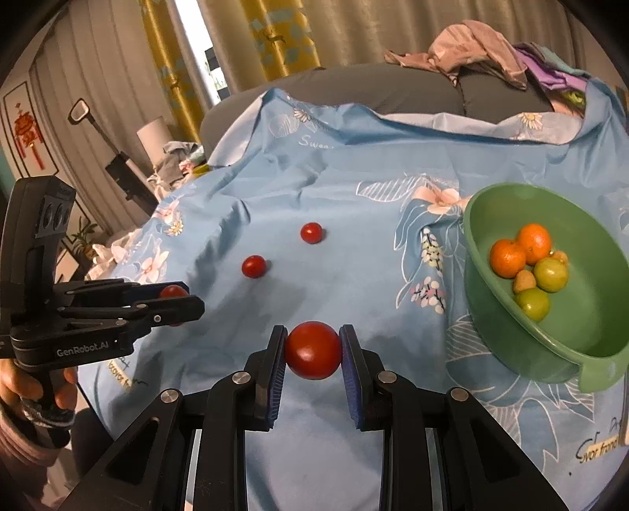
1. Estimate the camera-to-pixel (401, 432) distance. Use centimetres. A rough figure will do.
About 5 cm from the camera.
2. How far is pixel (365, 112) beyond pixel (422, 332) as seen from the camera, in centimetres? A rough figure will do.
Something like 30 cm.
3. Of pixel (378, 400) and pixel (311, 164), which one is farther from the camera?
pixel (311, 164)
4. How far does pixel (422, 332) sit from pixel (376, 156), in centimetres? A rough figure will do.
I get 39 cm.
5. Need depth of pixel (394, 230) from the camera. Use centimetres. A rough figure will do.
Close to 28 cm.
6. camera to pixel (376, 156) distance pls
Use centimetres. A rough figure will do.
Roughly 44 cm from the viewpoint.
